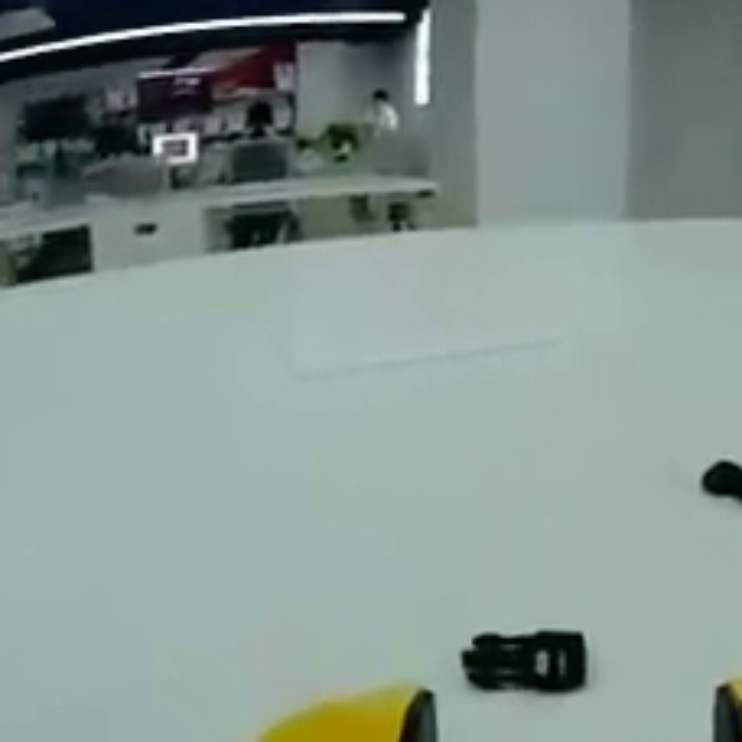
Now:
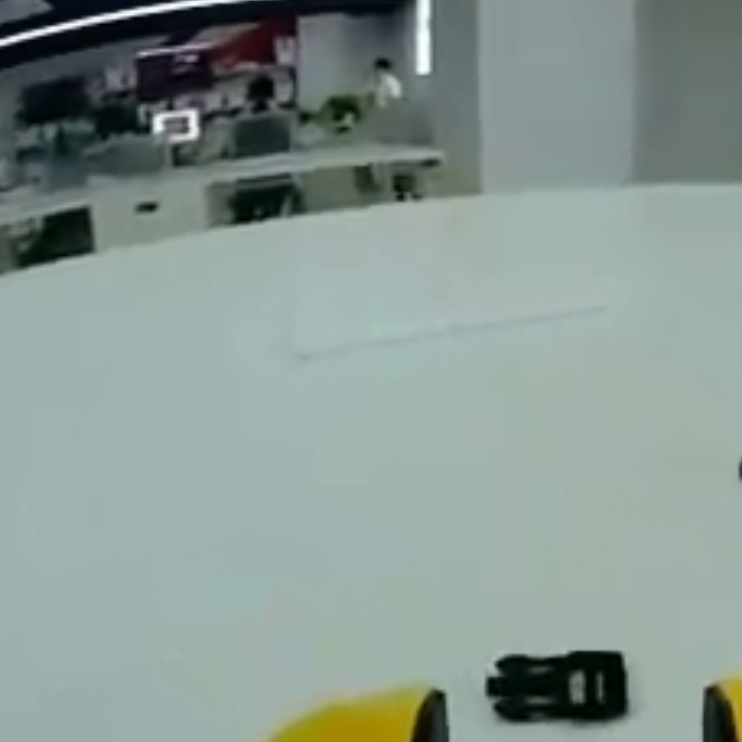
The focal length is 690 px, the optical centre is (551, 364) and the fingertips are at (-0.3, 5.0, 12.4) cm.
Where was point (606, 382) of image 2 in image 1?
[590, 404]
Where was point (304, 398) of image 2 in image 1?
[302, 412]
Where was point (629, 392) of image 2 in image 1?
[611, 413]
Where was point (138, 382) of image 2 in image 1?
[144, 393]
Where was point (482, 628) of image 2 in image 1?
[460, 614]
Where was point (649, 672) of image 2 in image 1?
[611, 658]
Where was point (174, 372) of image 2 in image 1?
[178, 385]
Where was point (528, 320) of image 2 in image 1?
[518, 345]
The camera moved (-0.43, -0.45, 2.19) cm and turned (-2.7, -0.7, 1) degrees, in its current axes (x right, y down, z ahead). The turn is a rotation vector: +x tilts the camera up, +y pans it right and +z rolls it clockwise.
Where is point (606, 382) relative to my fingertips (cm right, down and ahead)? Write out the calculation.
Same point in image 1: (590, 404)
Lens distortion: small
Corrected for the turn = (590, 404) rotated by (2.7, 0.7, -1) degrees = (599, 371)
Shift in y = 371 - 382 = -11 px
Pixels from centre = 371 - 364 = 7 px
Depth = (focal length * move down - pixels from centre * move ahead) / shift = (690 * (-0.45) - 7 * 2.19) / (-11) = (-310.5 - 15.33) / (-11) = -325.83 / (-11) = 29.6 cm
Right of the camera = (x - centre x) * depth / focal length = (606 - 551) * 29.6 / 690 = 2.4 cm
Down from the camera = (y - centre y) * depth / focal length = (382 - 364) * 29.6 / 690 = 0.8 cm
Offset = (right, down, depth) - fingertips = (2.4, 0.8, 29.6) - (-0.3, 5.0, 12.4) = (2.7, -4.2, 17.2) cm
Between the fingers? no
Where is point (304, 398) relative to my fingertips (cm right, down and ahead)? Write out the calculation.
Same point in image 1: (302, 412)
Lens distortion: too large to triangulate
Depth: about 28.1 cm
Right of the camera: about -10.6 cm
Down from the camera: about 1.4 cm
Offset = (right, down, depth) - fingertips = (-10.6, 1.4, 28.1) - (-0.3, 5.0, 12.4) = (-10.3, -3.6, 15.7) cm
Between the fingers? no
